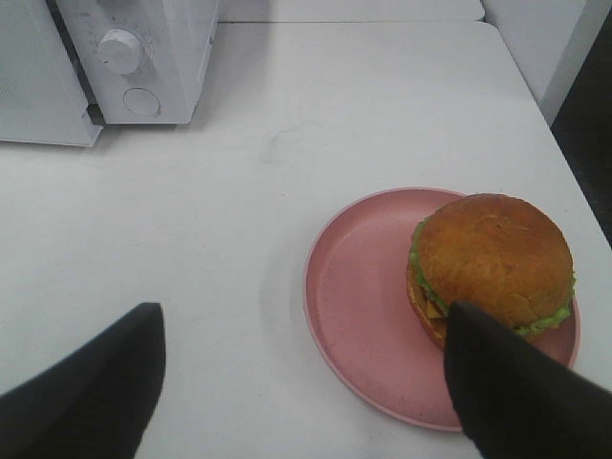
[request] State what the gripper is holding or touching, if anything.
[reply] Nothing; the gripper is empty.
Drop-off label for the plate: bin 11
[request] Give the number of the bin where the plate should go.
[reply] Bin 11
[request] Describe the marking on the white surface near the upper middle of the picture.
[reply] There is a faint grey smudge on the white surface.
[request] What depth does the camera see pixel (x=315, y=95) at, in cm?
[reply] 57.2 centimetres
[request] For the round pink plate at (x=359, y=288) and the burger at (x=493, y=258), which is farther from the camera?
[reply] The round pink plate
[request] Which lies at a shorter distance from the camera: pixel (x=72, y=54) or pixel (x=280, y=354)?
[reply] Pixel (x=280, y=354)
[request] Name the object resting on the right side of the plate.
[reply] It is a burger with a brown bun and some green lettuce showing.
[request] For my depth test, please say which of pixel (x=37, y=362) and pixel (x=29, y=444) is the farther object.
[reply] Pixel (x=37, y=362)
